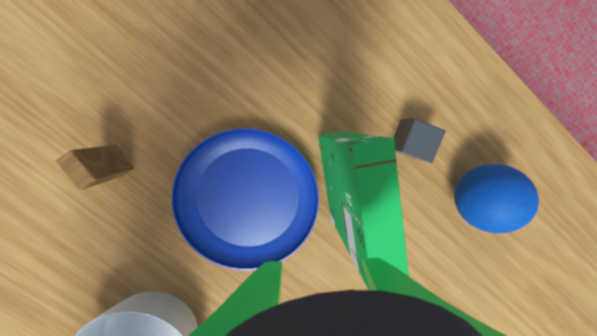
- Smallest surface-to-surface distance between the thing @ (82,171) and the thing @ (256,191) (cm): 4.4
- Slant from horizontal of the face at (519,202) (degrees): 11
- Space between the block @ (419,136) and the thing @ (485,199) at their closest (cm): 3.8
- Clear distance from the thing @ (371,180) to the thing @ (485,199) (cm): 9.9
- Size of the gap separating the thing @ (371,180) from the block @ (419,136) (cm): 4.8
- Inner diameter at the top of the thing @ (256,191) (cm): 14.0
